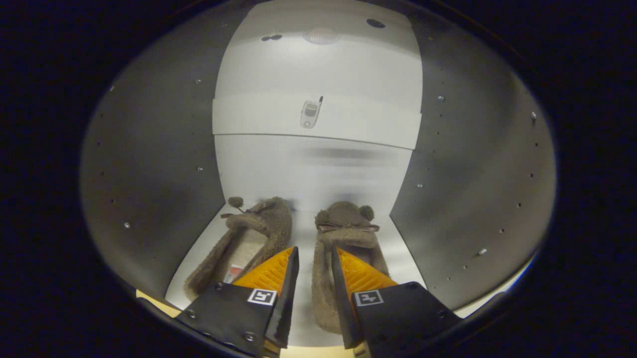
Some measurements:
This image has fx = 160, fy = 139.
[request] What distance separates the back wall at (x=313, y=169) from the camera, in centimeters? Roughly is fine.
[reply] 26
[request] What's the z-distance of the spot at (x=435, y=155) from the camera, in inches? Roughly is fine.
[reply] 7
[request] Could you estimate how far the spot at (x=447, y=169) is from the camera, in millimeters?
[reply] 161
